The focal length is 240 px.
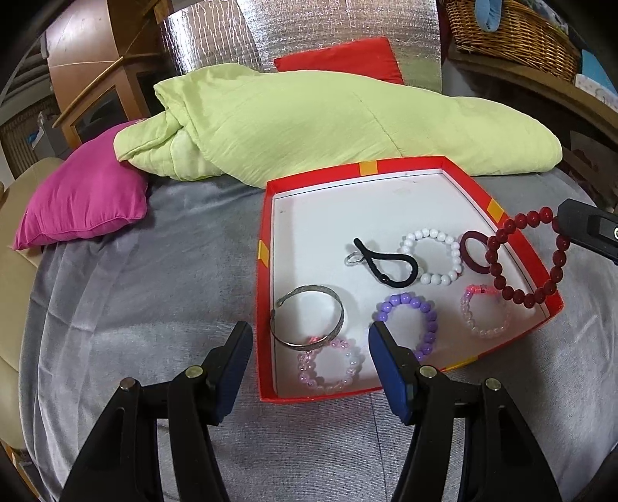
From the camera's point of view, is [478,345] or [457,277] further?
[457,277]

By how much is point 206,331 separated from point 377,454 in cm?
18.2

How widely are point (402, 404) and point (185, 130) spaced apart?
1.306ft

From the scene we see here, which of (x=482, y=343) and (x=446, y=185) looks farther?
(x=446, y=185)

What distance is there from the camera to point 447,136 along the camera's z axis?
273 millimetres

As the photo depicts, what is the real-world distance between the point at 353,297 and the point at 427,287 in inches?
2.63

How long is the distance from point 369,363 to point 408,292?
70 mm

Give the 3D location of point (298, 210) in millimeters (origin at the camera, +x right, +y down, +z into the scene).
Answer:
(-13, -69, 293)

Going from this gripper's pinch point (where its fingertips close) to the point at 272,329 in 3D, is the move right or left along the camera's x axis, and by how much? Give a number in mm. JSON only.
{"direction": "left", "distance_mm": 31}

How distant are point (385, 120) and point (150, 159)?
371 mm

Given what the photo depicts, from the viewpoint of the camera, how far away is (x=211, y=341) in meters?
0.20

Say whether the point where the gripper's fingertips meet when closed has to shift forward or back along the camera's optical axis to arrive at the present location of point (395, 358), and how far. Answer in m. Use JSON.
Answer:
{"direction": "back", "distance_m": 0.044}

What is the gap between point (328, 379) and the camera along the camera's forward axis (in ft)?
0.53

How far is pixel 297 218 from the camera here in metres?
0.28

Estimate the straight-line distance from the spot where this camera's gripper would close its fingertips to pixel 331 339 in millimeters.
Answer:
56

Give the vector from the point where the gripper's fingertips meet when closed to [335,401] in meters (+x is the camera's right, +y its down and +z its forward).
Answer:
(0.020, 0.065, 0.022)

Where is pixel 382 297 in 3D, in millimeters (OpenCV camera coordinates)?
(63, 27, 194)

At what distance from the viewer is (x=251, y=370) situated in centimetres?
17.9

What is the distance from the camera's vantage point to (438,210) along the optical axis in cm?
24.7

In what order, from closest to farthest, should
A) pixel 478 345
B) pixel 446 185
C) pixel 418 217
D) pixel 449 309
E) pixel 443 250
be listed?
pixel 478 345 < pixel 449 309 < pixel 443 250 < pixel 418 217 < pixel 446 185

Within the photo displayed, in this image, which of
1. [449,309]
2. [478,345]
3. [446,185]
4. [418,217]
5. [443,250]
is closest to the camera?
[478,345]

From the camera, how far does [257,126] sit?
0.885 feet

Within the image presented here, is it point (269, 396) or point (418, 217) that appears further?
point (418, 217)

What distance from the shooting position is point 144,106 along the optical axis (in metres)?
0.51

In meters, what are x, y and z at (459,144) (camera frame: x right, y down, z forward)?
(0.228, -0.182, 0.271)

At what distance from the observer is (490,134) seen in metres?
0.25

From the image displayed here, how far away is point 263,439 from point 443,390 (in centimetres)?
13.9
